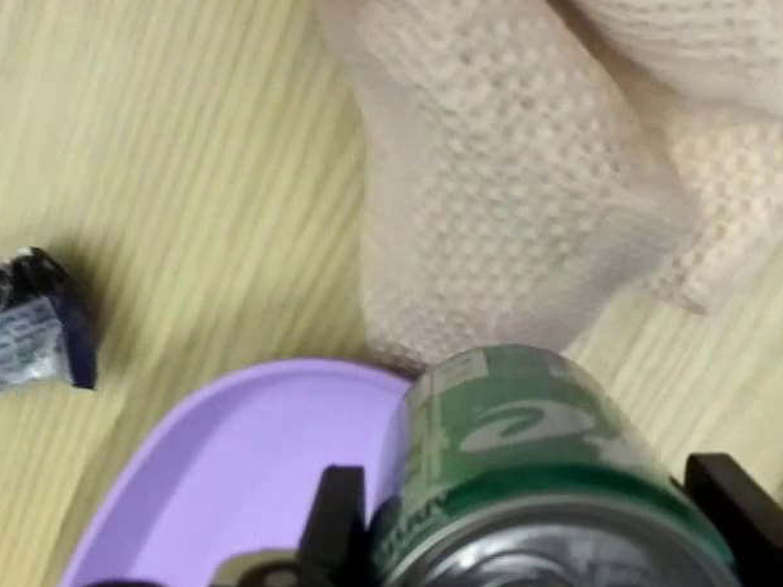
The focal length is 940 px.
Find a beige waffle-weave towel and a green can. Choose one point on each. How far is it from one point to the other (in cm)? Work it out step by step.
Beige waffle-weave towel: pixel (608, 114), depth ≈ 20.0 cm
Green can: pixel (551, 559), depth ≈ 12.8 cm
Offset across the image ≈ 8.8 cm
Depth offset = 20.0 − 12.8 = 7.2 cm
Total distance = √(offset across the image² + depth offset²) = √(8.8² + 7.2²) = 11.4 cm
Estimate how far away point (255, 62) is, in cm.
27.0
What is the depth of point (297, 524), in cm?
31.8
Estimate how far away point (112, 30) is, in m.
0.270
